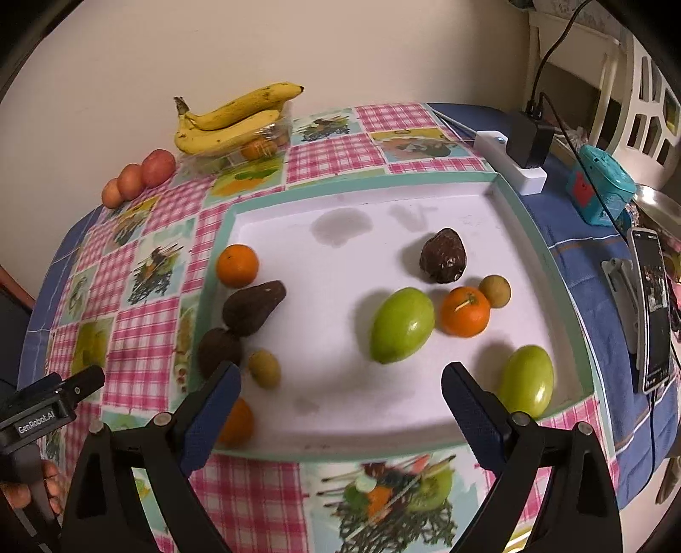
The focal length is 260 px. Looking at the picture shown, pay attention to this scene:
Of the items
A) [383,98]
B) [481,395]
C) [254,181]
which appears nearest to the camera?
[481,395]

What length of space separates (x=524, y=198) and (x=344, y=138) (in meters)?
0.270

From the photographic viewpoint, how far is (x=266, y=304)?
194 mm

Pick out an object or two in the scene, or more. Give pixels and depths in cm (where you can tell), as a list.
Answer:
- small olive-brown round fruit [265, 368]: 17.0 cm
- clear plastic container [238, 155]
- stem [469, 301]: 15.5 cm
- small orange tangerine [237, 265]: 20.5 cm
- small tan round fruit [495, 290]: 17.0 cm
- dark brown wrinkled fruit [443, 255]: 17.7 cm

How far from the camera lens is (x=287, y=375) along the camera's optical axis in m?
0.182

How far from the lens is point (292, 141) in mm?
375

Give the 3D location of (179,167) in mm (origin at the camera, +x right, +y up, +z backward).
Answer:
(-332, 260, -424)

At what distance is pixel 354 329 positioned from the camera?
19.2 cm

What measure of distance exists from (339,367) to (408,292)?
7.1cm

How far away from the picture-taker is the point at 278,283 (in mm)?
205

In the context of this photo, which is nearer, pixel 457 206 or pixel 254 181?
pixel 457 206

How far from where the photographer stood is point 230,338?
0.176 m

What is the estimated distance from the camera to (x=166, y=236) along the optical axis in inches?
11.70

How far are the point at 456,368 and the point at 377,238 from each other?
0.521 feet

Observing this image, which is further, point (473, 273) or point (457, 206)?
point (457, 206)

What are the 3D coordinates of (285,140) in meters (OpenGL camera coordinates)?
(-0.083, 0.234, -0.348)

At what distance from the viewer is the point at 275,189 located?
11.36 inches

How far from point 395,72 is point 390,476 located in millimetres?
579
